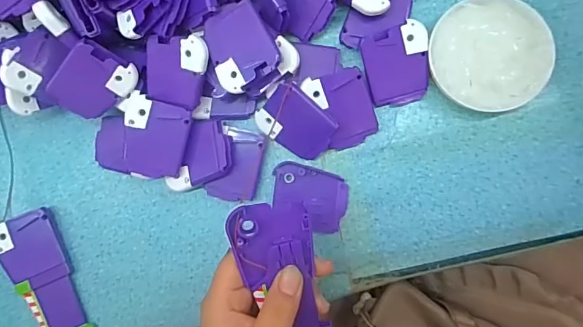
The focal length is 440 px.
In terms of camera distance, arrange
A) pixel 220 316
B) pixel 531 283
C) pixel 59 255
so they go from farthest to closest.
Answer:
pixel 531 283 → pixel 59 255 → pixel 220 316

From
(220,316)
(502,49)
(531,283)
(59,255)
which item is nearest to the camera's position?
(220,316)

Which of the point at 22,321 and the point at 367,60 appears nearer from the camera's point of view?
the point at 367,60

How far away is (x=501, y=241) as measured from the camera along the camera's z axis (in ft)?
1.17

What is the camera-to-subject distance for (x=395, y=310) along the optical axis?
0.46 m

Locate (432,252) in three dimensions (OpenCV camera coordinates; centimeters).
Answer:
(11.3, 7.0, 36.1)

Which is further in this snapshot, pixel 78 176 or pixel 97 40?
pixel 78 176

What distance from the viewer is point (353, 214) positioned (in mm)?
367

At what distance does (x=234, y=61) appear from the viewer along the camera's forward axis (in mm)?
331

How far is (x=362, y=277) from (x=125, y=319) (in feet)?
0.68

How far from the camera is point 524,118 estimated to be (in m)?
0.35

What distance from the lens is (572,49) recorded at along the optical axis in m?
0.35

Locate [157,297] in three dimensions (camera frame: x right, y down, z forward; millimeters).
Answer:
(-116, 115, 387)

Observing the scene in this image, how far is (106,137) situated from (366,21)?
245 millimetres

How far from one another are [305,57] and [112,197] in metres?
0.21

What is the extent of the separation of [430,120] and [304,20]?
0.13 metres

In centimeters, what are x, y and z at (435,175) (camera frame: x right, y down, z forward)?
(11.7, 0.9, 36.1)

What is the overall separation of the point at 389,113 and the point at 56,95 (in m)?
0.27

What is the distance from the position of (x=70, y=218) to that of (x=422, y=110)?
322 mm

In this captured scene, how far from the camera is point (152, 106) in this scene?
0.35 meters

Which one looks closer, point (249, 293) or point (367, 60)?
point (249, 293)

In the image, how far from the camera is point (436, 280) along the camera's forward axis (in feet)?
1.56

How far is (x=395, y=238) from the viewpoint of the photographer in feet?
1.19
